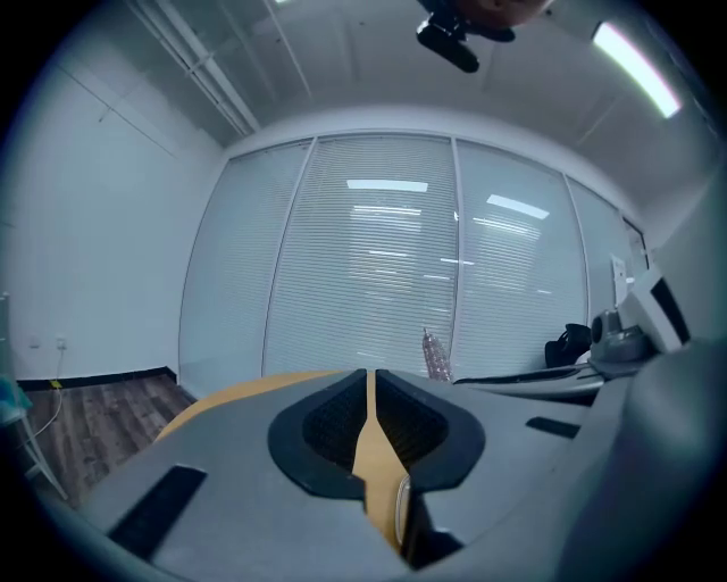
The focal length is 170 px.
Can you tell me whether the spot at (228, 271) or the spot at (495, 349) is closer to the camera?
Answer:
The spot at (495, 349) is closer.
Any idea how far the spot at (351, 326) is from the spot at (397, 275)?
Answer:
Approximately 0.353 metres.
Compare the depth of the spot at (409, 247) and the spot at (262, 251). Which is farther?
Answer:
Farther: the spot at (262, 251)
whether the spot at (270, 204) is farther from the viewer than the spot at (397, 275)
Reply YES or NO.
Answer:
YES.
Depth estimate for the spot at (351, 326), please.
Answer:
It's about 0.868 metres away.
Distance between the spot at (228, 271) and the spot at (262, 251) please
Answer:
Estimated: 0.339 metres.
